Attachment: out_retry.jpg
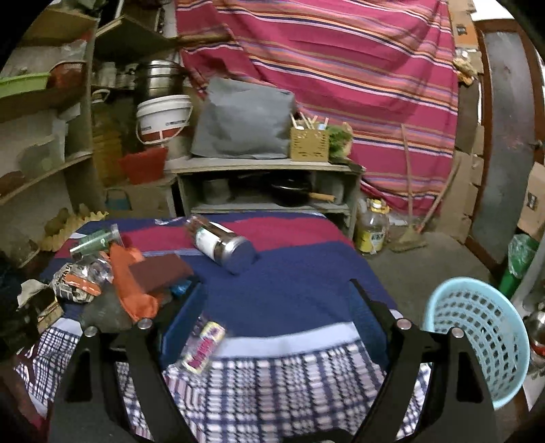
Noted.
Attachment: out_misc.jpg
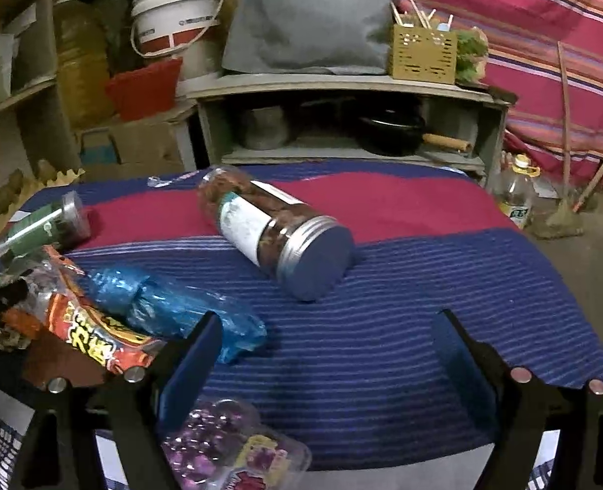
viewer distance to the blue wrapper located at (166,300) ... 17 centimetres
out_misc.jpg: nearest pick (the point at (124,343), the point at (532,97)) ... the point at (124,343)
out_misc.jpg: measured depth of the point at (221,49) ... 79 centimetres
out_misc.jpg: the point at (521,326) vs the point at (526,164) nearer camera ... the point at (521,326)
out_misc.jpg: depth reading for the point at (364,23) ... 54 centimetres
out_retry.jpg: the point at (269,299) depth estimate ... 27 centimetres
